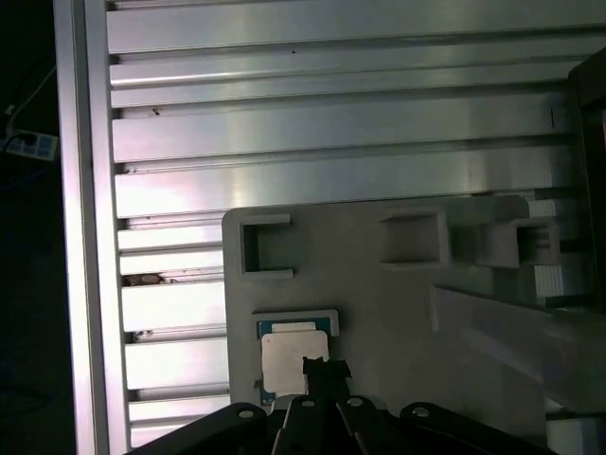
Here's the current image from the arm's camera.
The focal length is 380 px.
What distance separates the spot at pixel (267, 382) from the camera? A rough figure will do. roughly 24 cm
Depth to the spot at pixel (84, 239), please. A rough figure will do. roughly 26 cm
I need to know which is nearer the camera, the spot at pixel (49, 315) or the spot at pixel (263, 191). the spot at pixel (263, 191)
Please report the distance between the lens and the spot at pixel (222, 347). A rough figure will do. roughly 26 cm
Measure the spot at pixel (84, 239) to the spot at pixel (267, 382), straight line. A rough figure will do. roughly 16 cm
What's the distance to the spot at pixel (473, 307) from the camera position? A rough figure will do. roughly 20 cm
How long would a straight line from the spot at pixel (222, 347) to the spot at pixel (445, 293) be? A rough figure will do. roughly 15 cm
